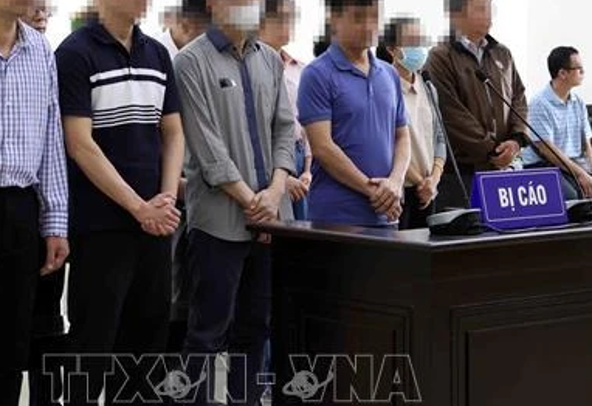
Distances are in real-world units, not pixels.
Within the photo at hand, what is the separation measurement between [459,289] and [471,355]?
159mm

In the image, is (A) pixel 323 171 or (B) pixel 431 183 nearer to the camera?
(A) pixel 323 171

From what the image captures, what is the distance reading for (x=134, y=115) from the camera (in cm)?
385

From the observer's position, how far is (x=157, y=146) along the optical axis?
154 inches

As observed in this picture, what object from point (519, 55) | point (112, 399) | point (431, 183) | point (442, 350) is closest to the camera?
point (442, 350)

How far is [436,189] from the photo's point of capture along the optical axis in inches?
200

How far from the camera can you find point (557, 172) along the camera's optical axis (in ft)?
12.3

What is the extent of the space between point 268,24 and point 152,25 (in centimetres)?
866

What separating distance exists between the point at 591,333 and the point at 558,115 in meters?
3.62

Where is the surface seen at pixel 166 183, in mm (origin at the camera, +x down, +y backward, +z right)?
(-49, -3904, -331)

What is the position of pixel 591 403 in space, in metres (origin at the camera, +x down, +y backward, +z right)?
(0.48, -3.73, 0.71)

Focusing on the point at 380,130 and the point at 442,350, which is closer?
the point at 442,350

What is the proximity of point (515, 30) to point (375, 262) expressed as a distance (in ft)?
32.3

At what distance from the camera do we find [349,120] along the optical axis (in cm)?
420

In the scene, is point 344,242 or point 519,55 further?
point 519,55

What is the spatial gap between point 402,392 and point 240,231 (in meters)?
0.87

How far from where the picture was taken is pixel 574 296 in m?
3.67

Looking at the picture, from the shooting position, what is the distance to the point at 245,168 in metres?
4.17

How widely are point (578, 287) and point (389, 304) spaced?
1.70 feet

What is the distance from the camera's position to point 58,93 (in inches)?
148

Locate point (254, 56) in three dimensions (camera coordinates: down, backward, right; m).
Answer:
(-0.41, -4.23, -0.11)

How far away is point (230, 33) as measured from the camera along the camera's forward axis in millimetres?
4138

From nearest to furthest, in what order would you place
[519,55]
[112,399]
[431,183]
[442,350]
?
[442,350] → [112,399] → [431,183] → [519,55]
